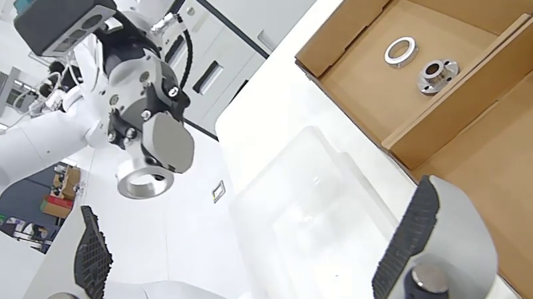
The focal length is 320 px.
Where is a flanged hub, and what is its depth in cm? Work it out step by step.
Location: (436, 75)
Opposite edges: (419, 90), (452, 60)
Size in pixels = sqrt((452 - 419)^2 + (90 - 60)^2) = 45 px
Physical size: about 5.8 cm
Depth = focal length * physical size / size in pixels = 320 * 5.8 / 45 = 41.2 cm
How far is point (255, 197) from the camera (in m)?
0.531
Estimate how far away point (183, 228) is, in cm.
244.7
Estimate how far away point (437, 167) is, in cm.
39.6
